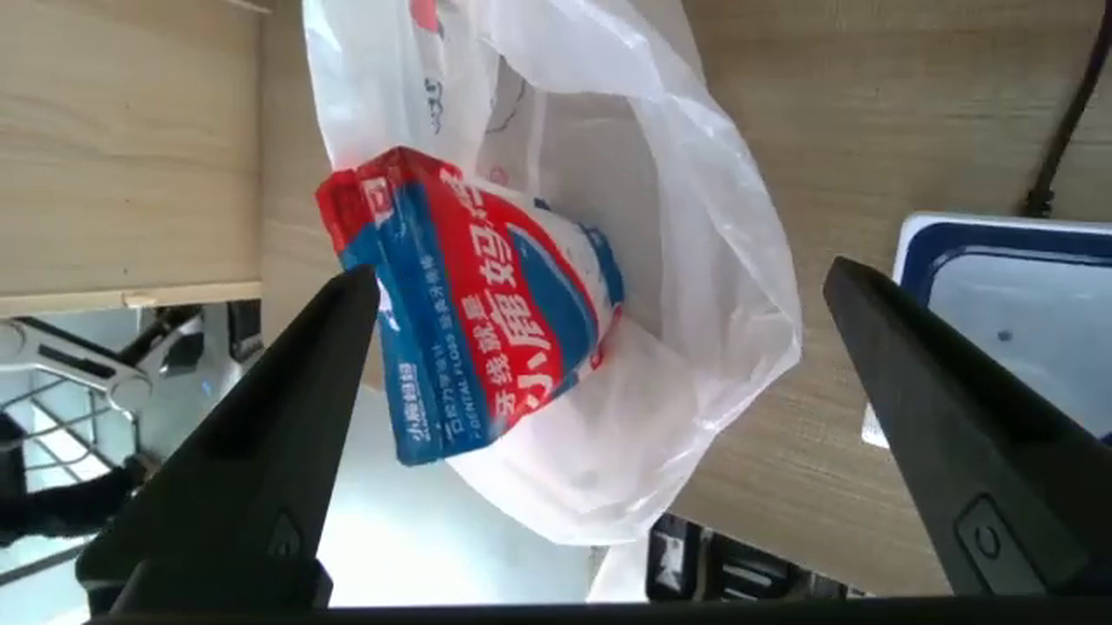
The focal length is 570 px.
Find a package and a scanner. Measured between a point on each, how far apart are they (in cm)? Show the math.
Package: at (487, 348), depth ≈ 26.8 cm
Scanner: at (1006, 348), depth ≈ 20.9 cm
Gap in the image plane ≈ 19.9 cm
Depth gap = 26.8 − 20.9 = 5.9 cm
Total distance = √(gap in the image plane² + depth gap²) = √(19.9² + 5.9²) = 20.8 cm
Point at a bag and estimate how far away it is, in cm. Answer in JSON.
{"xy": [713, 207], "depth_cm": 28.0}
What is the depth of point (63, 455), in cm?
254.2
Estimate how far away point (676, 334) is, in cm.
33.1
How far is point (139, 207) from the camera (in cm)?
50.4
